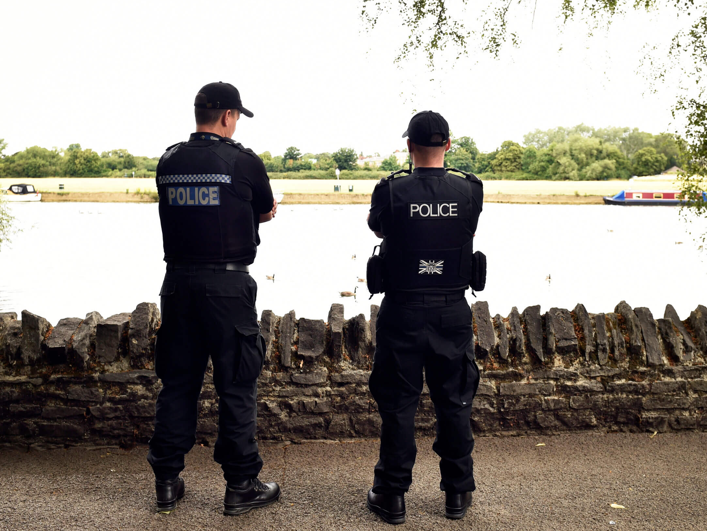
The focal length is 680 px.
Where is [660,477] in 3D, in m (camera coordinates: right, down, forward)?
(1.85, 1.28, 4.19)

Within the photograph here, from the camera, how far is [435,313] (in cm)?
360

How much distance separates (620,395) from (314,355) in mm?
2145

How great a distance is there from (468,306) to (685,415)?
85.8 inches

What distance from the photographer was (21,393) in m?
4.38

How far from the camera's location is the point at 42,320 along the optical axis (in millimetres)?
4469

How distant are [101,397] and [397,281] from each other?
217 cm

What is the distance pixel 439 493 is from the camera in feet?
13.0

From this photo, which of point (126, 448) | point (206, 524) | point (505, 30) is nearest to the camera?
point (206, 524)

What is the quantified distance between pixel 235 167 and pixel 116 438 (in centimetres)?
210

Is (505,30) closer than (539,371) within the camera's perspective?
No

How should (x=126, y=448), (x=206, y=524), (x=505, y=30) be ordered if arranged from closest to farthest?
(x=206, y=524)
(x=126, y=448)
(x=505, y=30)

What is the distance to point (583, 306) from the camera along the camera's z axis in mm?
4878

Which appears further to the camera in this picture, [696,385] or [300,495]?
[696,385]

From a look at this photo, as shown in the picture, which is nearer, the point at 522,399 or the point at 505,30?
the point at 522,399

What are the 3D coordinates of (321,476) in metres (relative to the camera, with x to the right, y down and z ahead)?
(-0.20, 1.27, 4.13)

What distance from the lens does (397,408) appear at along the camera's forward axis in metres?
3.64

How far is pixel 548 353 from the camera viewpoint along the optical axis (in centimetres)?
472

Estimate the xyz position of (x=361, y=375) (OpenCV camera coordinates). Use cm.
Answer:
(5, 73, 452)

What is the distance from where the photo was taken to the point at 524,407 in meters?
4.69

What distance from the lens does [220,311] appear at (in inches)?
139

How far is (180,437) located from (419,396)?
58.1 inches

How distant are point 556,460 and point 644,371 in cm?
96
